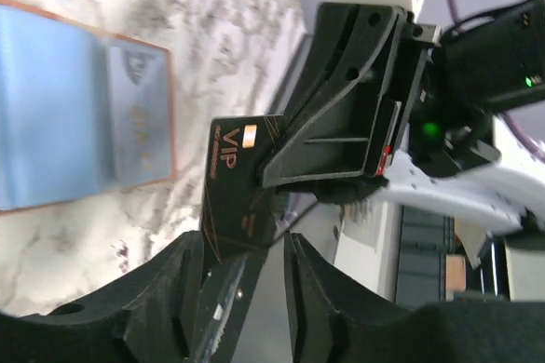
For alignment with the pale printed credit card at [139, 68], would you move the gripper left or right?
left

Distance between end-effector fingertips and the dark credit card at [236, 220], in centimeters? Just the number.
4.9

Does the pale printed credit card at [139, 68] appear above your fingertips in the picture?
yes

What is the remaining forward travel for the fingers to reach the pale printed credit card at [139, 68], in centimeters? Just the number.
14.4

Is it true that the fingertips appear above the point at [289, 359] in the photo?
yes

